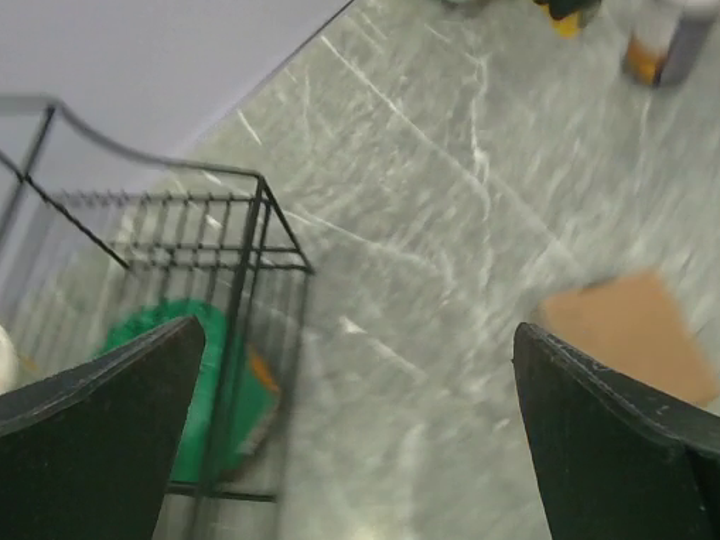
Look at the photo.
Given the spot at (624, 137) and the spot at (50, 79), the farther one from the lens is the spot at (624, 137).
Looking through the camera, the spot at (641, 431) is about 0.08 metres away.
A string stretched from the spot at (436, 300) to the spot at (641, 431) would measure 0.45 metres.
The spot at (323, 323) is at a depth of 0.53 metres.
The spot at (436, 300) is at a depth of 0.53 metres.
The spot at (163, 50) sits 0.56 metres from the camera.
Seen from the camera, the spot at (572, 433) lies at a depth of 0.10 metres.
